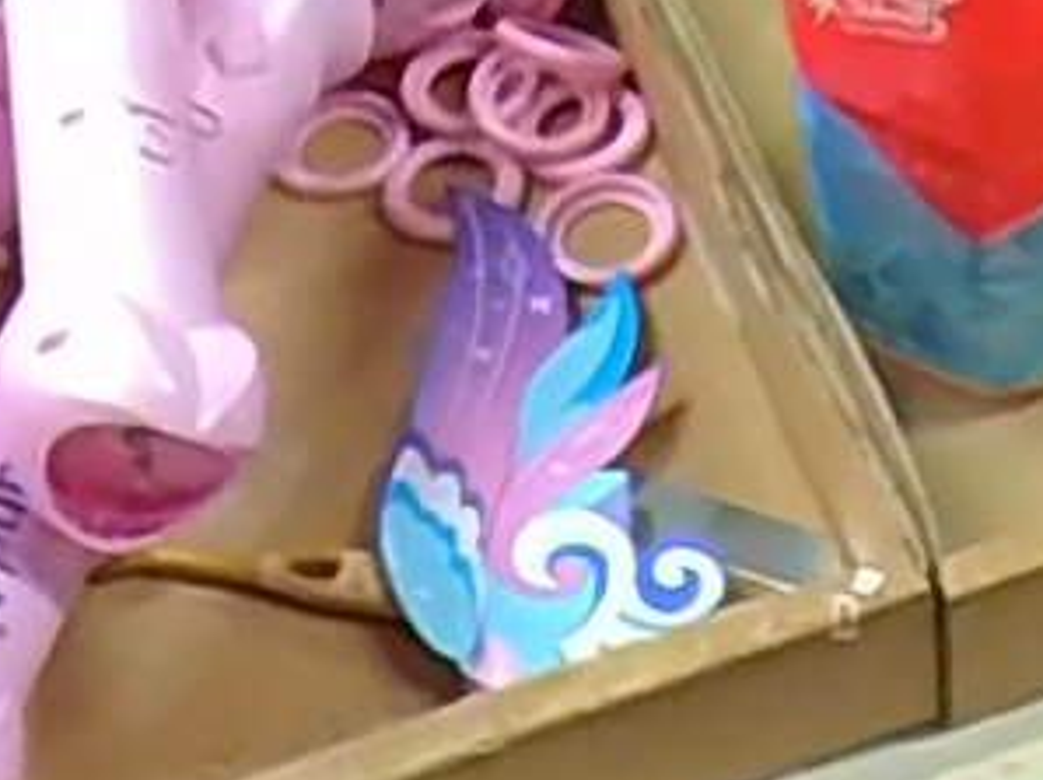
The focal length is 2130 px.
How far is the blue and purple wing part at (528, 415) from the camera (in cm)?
51.9
